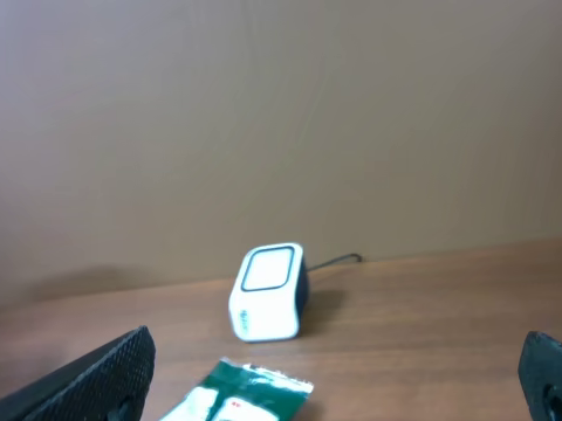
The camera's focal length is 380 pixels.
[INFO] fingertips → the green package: 33.3cm
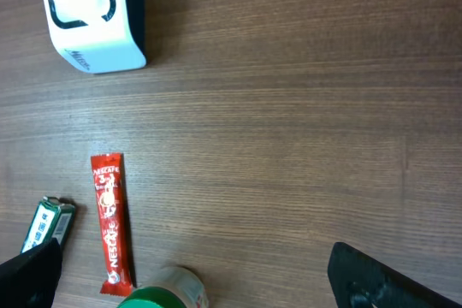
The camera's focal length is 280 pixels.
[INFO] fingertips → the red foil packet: 24.4cm
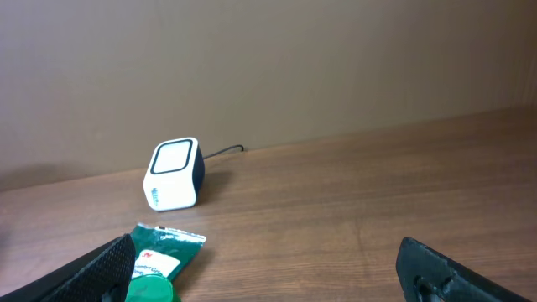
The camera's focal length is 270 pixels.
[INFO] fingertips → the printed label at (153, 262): 28.6cm
